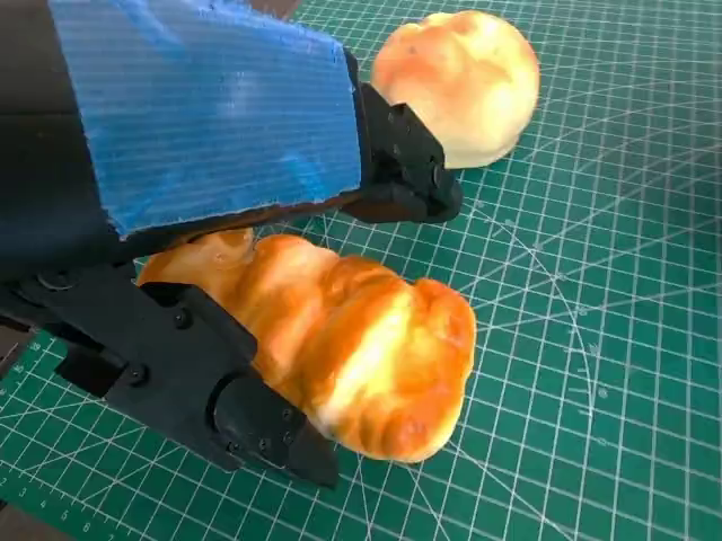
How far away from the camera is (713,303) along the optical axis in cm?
16.6

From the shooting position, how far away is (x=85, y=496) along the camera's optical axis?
15.0cm

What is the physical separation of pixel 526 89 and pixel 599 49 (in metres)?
0.11

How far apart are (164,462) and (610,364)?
0.16 meters

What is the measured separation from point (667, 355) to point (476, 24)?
151 mm

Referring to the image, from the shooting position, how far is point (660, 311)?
6.54 inches

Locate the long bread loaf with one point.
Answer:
(339, 339)

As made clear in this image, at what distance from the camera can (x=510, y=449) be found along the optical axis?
0.15m

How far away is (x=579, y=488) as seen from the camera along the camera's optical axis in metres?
0.14

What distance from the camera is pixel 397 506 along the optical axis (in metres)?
0.14

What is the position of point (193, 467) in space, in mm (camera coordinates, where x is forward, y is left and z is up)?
(152, 57, -67)

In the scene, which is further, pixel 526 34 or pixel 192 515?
pixel 526 34

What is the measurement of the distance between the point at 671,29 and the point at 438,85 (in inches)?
7.07

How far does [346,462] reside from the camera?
0.15 m

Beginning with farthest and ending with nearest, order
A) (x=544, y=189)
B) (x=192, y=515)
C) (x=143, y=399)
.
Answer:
(x=544, y=189), (x=192, y=515), (x=143, y=399)

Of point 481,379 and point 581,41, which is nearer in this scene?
point 481,379

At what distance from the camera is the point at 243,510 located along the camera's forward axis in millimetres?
143

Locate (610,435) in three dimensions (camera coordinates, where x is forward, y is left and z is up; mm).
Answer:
(145, -83, -54)
